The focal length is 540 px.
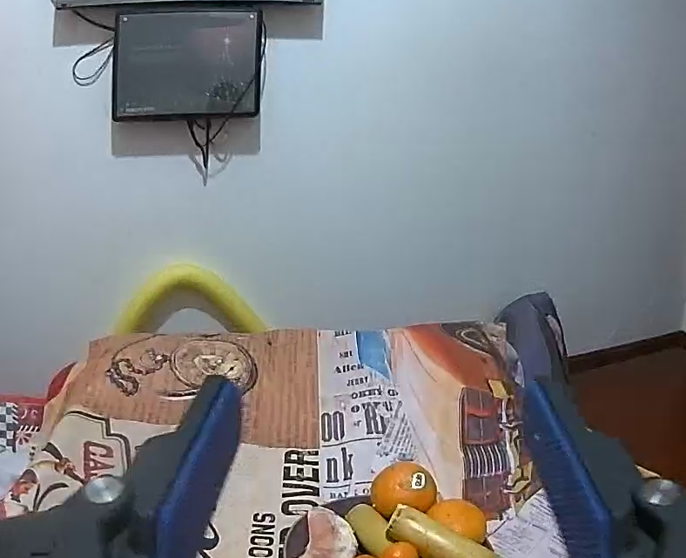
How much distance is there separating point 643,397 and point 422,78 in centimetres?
143.4

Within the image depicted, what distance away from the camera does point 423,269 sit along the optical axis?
169.5 centimetres

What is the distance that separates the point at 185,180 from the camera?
1427mm

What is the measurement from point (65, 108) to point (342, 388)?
3.636 feet

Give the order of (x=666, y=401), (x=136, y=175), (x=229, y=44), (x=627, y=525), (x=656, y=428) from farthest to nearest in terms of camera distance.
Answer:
(x=666, y=401) → (x=656, y=428) → (x=136, y=175) → (x=229, y=44) → (x=627, y=525)

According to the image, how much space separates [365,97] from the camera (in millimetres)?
1486

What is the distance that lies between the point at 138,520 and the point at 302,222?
149.2cm

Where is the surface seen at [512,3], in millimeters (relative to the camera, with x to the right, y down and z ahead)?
(539, -887, 1506)

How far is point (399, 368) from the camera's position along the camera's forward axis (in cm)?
78.4

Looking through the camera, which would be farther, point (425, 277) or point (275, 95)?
point (425, 277)

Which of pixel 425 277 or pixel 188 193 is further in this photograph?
pixel 425 277

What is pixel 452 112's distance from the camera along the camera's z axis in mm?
1565

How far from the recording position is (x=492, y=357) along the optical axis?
82.0 cm

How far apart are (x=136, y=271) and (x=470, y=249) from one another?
3.434ft

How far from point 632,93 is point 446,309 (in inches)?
43.11

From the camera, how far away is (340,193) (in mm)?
1551

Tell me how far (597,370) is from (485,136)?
1113 mm

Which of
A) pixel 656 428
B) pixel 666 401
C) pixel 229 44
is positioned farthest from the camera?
pixel 666 401

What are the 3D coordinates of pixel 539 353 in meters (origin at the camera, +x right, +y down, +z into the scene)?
(0.611, 0.239, 1.588)

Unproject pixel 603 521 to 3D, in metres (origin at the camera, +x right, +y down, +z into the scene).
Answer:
(0.037, 0.036, 0.065)

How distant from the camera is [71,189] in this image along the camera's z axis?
4.408ft

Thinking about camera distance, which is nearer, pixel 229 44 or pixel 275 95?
pixel 229 44

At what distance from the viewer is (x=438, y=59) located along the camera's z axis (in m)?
1.505
